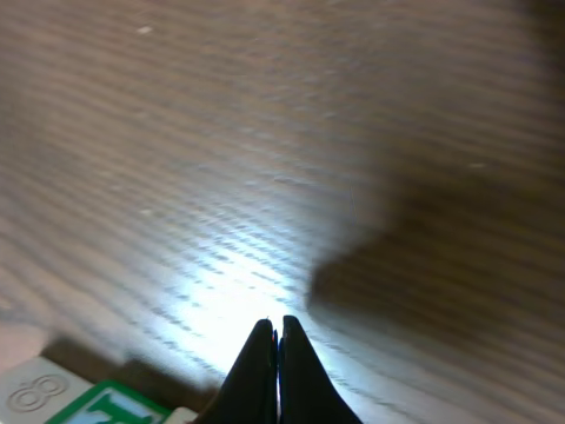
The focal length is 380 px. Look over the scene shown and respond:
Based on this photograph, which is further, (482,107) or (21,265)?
(21,265)

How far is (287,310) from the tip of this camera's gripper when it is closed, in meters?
0.022

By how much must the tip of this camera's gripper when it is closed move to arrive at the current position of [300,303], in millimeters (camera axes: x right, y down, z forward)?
(9, -7, 20)

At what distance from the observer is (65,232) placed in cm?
13.4

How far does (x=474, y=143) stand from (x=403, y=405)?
75 mm

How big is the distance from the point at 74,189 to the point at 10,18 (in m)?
0.066

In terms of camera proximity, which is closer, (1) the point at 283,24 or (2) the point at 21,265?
(1) the point at 283,24

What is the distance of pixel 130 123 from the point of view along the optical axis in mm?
124

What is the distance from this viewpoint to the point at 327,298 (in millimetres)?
113

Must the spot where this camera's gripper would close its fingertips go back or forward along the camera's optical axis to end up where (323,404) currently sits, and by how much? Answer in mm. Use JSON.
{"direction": "back", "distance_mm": 37}

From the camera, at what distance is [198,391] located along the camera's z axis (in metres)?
0.126

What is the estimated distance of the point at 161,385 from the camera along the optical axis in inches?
5.09

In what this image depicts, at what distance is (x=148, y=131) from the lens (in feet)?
0.400

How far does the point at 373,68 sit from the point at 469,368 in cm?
8.5

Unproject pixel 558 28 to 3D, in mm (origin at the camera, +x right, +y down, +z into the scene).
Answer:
(66, -44, 93)

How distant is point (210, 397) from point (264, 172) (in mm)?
76

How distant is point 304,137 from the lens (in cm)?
11.0

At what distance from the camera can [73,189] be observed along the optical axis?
0.131m

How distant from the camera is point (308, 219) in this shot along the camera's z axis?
0.367ft

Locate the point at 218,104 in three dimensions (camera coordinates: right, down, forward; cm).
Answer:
(-2.0, -3.3, 11.6)

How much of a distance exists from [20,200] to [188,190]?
6.9 cm

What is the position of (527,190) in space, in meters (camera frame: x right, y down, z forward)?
(0.062, -0.006, 0.098)

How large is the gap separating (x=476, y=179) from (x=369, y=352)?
5.6 cm

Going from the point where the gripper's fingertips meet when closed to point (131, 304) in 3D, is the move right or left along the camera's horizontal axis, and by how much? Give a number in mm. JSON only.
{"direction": "left", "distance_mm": 49}
